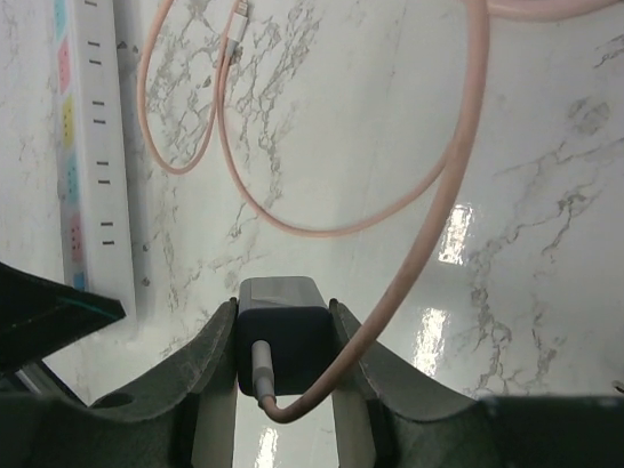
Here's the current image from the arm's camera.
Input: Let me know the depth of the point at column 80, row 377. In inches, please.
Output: 15.4 inches.
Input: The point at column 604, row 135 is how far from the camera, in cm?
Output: 15.9 centimeters.
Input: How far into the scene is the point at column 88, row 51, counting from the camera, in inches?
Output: 12.1 inches.
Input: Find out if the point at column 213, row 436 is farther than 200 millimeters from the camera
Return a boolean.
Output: False
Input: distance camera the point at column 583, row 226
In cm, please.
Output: 16.2 centimeters.
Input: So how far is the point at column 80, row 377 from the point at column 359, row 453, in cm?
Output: 38.5 centimeters.
